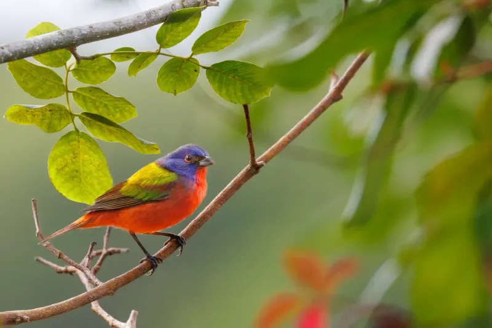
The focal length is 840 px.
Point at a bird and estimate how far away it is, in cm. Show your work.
Location: (151, 199)
Endpoints: (40, 244), (213, 164)
Apparent size = √((213 - 40)² + (244 - 164)²) = 191 px
Physical size ≈ 13.9 cm
Distance from the camera = focal length · physical size / apparent size = 840 · 13.9 / 191 = 61.1 cm
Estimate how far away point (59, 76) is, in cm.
34.2
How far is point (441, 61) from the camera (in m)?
0.283
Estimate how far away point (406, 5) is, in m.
0.248
